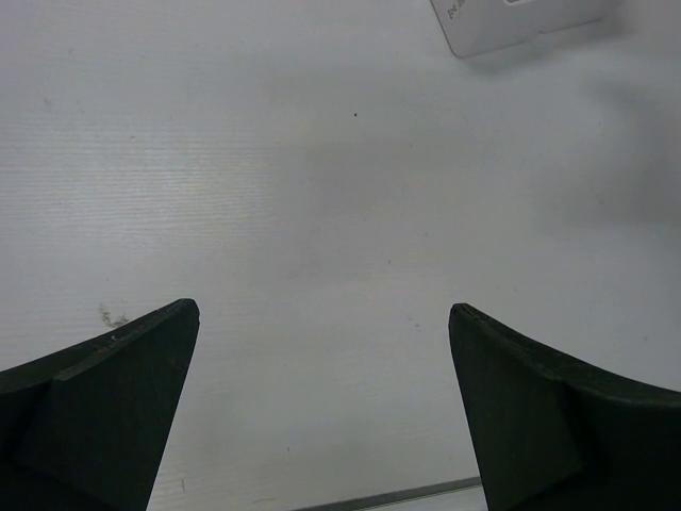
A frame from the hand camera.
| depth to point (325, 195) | 31.9 centimetres |
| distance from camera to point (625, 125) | 39.9 centimetres |
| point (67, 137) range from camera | 28.1 centimetres |
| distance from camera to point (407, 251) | 32.9 centimetres |
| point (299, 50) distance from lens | 32.8 centimetres |
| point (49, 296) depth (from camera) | 26.7 centimetres |
